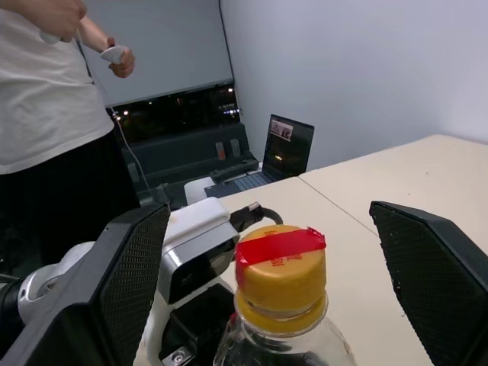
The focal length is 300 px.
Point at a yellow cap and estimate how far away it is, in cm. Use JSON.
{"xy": [288, 287], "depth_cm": 8.1}
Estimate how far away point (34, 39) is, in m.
0.74
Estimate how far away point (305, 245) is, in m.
0.09
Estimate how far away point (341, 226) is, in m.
0.45
